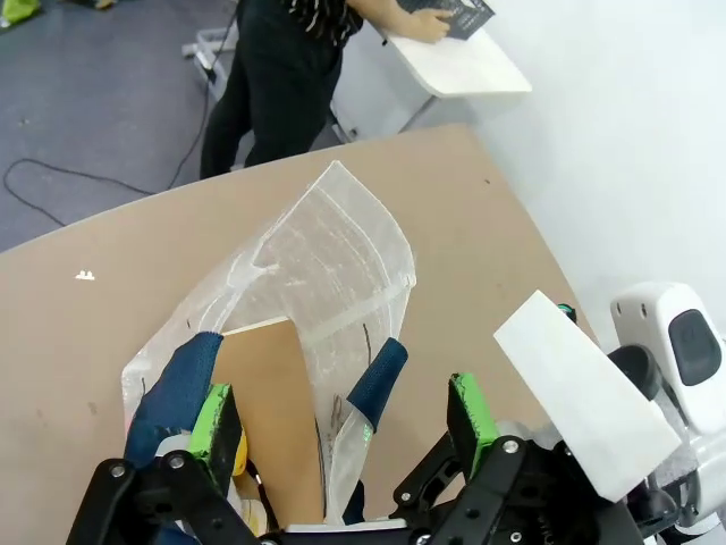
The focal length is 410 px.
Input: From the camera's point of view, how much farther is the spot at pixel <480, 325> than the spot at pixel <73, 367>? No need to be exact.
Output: 29 centimeters
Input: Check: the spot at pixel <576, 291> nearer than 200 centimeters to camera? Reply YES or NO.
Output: YES
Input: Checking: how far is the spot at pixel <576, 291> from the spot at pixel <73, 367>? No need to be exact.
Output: 138 centimeters
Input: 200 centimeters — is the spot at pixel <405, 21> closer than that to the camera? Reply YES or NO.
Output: YES
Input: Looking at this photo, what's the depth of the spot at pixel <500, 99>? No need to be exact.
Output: 122 centimeters
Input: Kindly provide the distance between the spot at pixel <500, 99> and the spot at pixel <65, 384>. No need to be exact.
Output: 138 centimeters
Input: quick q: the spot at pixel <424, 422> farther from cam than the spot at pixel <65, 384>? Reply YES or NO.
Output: YES
